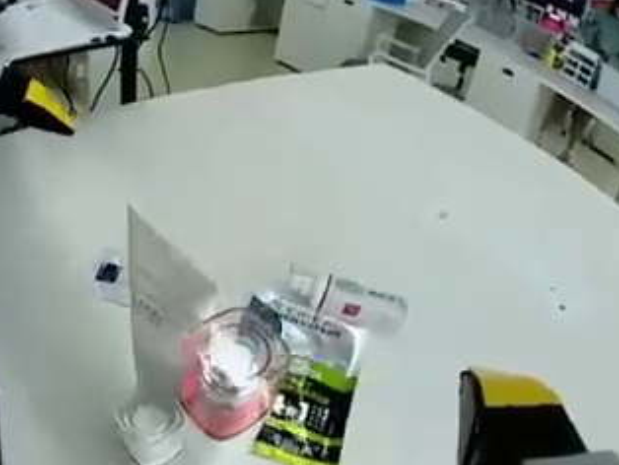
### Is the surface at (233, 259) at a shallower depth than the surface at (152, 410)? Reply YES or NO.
NO.

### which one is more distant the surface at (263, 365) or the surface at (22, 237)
The surface at (22, 237).

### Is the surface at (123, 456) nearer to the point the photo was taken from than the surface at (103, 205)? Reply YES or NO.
YES.

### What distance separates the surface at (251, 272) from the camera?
41.5 cm.

